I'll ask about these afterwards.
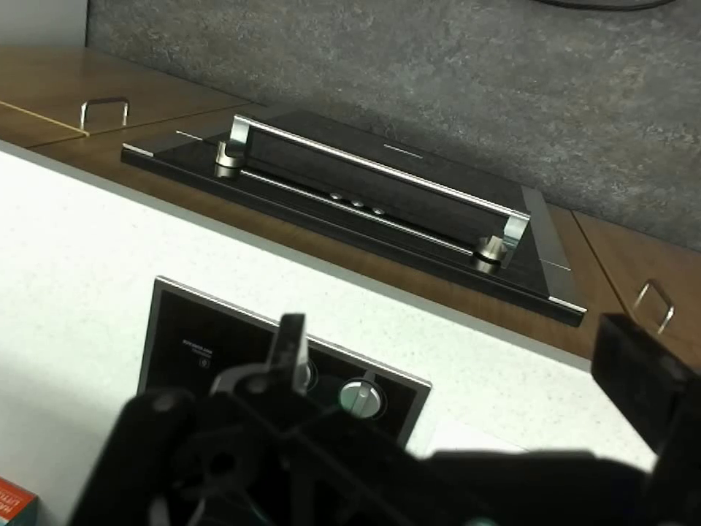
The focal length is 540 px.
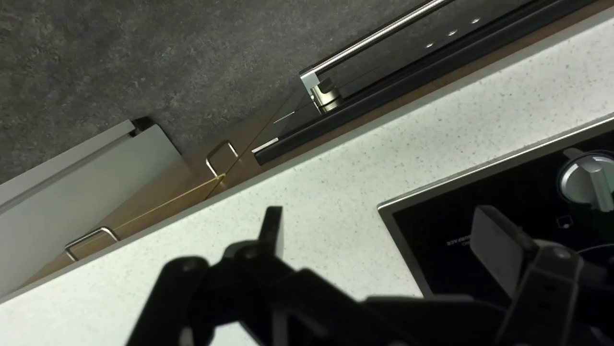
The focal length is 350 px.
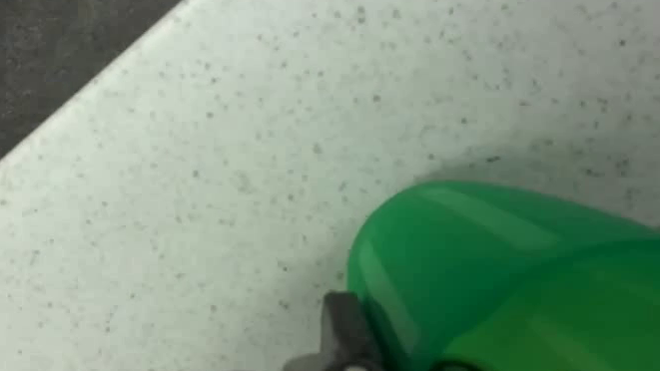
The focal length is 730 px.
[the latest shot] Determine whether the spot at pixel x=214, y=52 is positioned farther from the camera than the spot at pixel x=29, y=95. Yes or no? No
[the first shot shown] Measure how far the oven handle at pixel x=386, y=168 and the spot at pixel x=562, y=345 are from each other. About 13.5 inches
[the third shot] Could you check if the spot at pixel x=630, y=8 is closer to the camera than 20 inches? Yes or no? Yes
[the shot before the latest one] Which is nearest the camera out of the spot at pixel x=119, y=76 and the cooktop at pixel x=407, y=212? The cooktop at pixel x=407, y=212
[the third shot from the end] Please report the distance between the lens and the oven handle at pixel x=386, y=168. About 29.8 inches
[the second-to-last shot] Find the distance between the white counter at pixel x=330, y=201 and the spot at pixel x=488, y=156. About 5.6 inches
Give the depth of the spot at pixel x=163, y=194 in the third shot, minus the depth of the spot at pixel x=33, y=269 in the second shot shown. -21.1 inches
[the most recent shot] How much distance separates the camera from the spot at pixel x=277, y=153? About 8.6 inches
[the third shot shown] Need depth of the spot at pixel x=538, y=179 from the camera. About 8.8 inches
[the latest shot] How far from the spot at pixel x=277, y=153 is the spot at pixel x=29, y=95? About 39.9 inches
